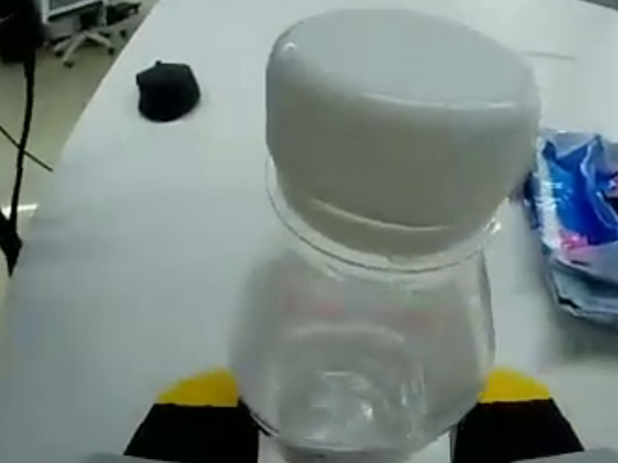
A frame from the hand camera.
Input: The spot at pixel (127, 243) is how far from the camera, in cm? No need to be exact. Say it as you would aloud.
Output: twenty-five centimetres
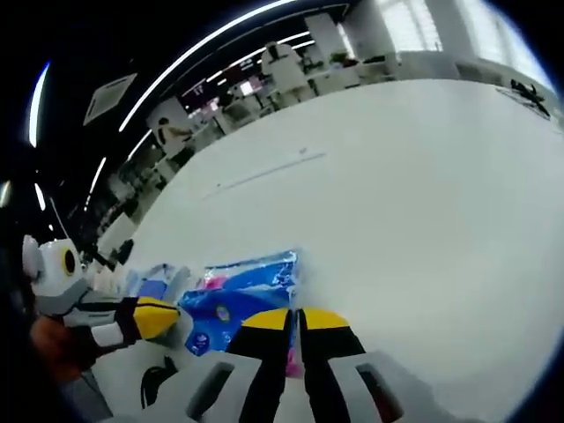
Input: The spot at pixel (366, 258) is how far from the camera, in cm? No need to be exact. Say it as you would aloud.
Output: fifteen centimetres
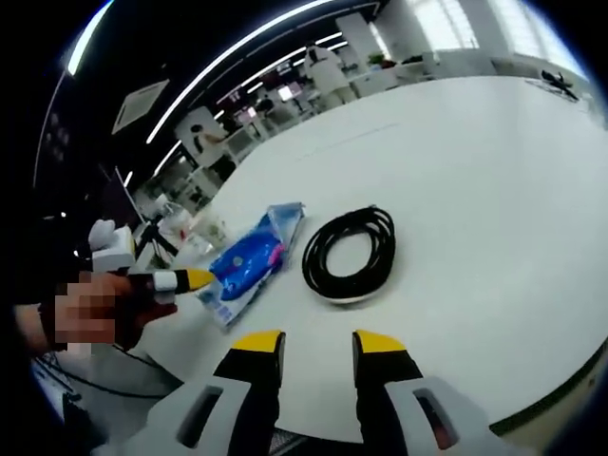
Input: The spot at pixel (368, 221) is how far from the camera, in cm? No need to be exact. Say it as you would aloud.
Output: twenty-three centimetres
